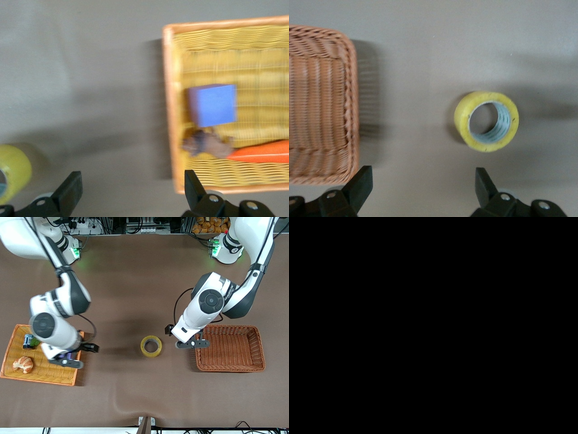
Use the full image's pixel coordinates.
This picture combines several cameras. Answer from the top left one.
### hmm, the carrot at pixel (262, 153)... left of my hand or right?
Right, as far as I can tell.

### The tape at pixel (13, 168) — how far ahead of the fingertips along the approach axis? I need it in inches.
Looks like 6.5 inches.

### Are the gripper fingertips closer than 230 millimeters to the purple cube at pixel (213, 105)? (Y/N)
Y

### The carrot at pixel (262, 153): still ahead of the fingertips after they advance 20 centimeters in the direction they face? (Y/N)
N

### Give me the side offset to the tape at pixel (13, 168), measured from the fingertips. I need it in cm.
My estimate is 24.1 centimeters left.

